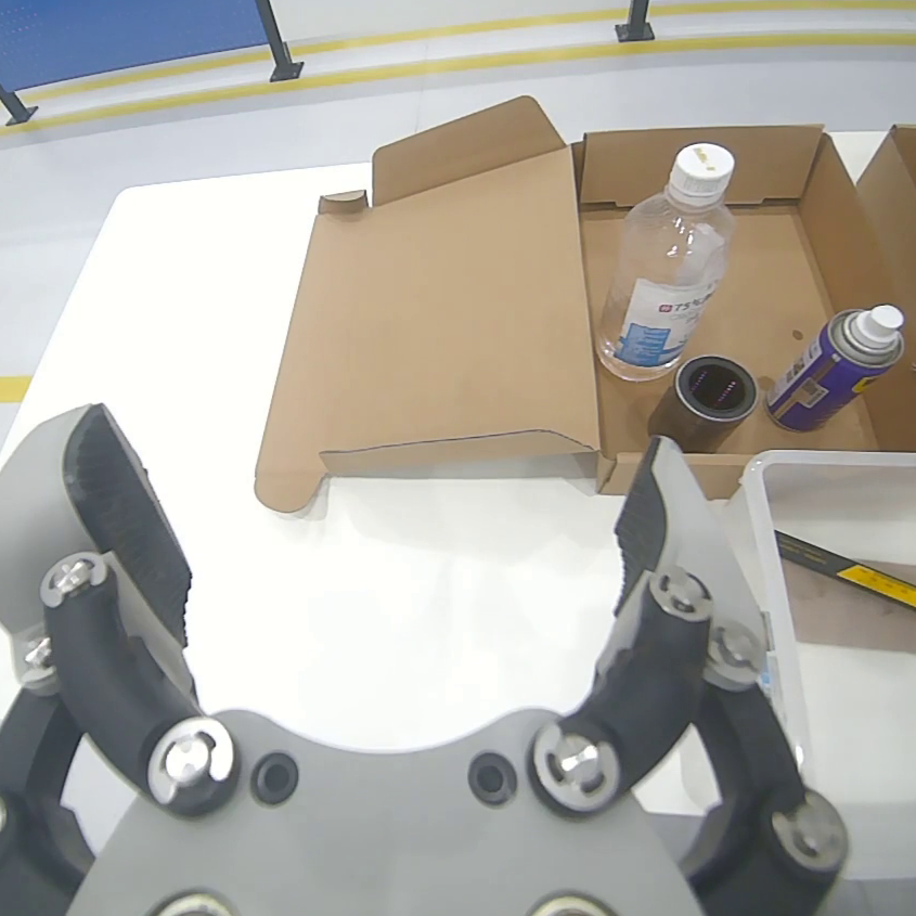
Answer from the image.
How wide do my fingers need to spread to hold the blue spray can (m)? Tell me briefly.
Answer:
It's about 0.043 meters across.
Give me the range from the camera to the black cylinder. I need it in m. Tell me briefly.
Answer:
It's about 0.343 meters away.
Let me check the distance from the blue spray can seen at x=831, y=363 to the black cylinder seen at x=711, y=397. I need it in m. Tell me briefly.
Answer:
Close to 0.071 meters.
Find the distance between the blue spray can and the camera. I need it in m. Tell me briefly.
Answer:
Depth: 0.312 meters.
